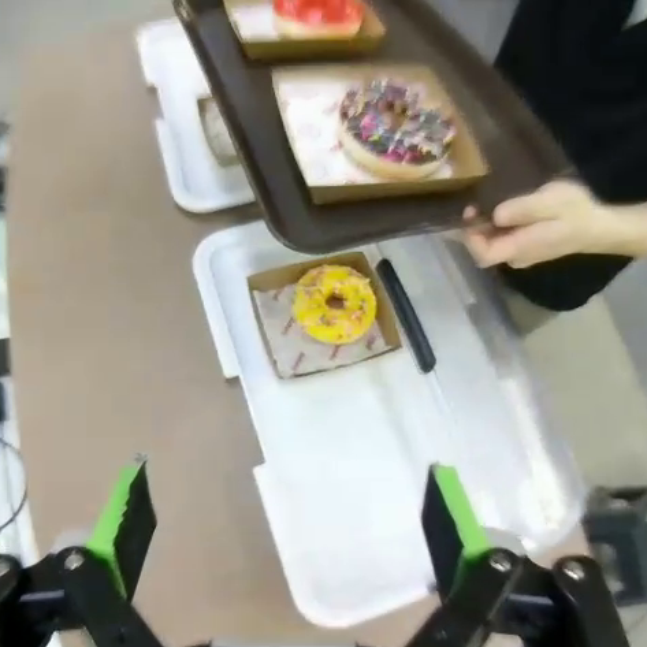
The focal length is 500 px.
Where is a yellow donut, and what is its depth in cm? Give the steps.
Location: (335, 301)
Edges: (293, 305), (376, 305)
Size in the image = 376 - 293 = 83 px
True size ~ 9.3 cm
Distance from the camera = focal length * true size / size in the image = 500 * 9.3 / 83 = 56.0 cm
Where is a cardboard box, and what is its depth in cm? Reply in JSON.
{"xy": [311, 92], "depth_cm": 38.3}
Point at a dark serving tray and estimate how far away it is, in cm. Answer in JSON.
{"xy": [524, 156], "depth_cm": 40.6}
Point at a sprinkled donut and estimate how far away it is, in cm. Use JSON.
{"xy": [400, 137], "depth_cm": 35.5}
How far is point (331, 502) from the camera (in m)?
0.49
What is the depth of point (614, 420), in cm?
142.6
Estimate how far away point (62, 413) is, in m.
0.53
